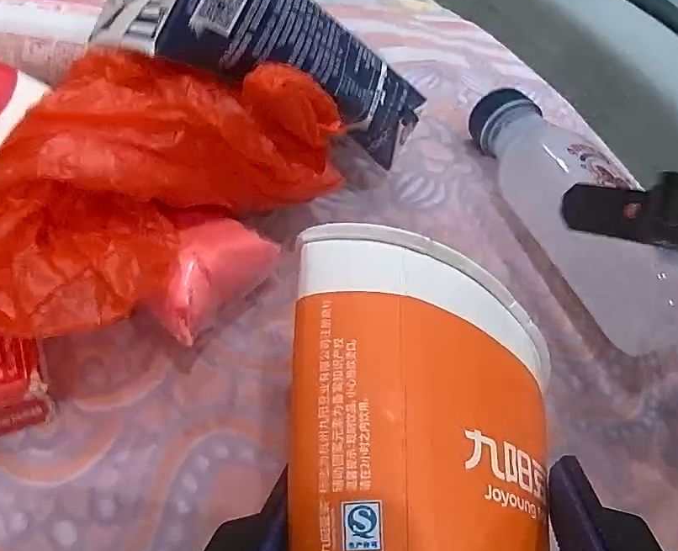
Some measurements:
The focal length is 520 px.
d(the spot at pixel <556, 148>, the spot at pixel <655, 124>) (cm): 51.4
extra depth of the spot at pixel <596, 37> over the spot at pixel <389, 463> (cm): 58.0
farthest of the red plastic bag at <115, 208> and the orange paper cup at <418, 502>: red plastic bag
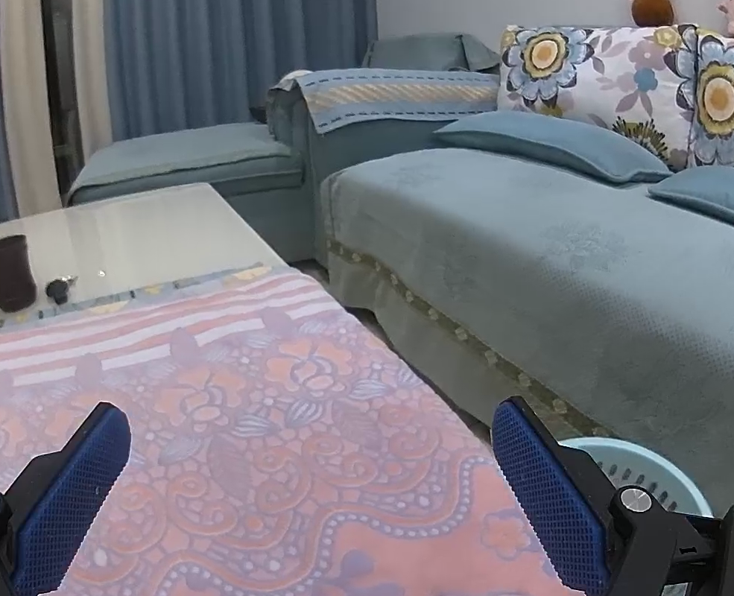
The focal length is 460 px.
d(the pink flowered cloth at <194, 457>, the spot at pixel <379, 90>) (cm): 115.3
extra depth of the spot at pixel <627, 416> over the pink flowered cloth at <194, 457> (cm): 22.8
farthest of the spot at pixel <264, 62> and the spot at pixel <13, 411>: spot at pixel <264, 62>
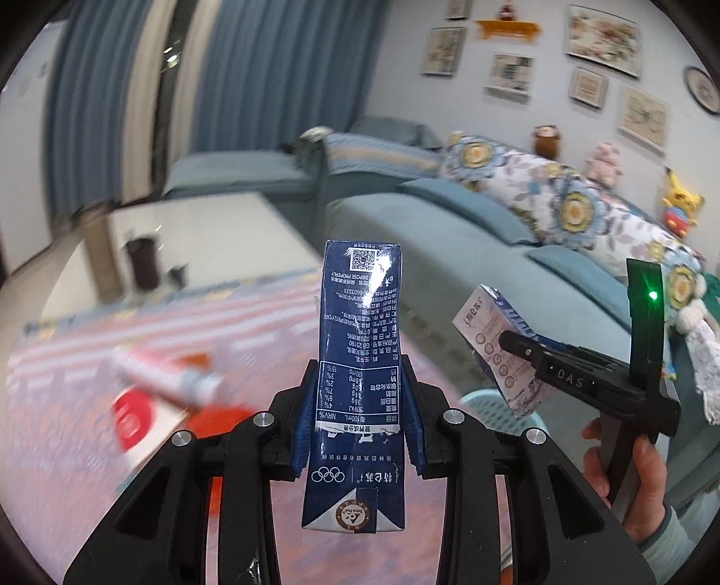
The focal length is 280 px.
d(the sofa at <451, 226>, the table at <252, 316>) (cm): 77.8
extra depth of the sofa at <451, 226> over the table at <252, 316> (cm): 51.7
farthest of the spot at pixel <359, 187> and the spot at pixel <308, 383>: spot at pixel <359, 187>
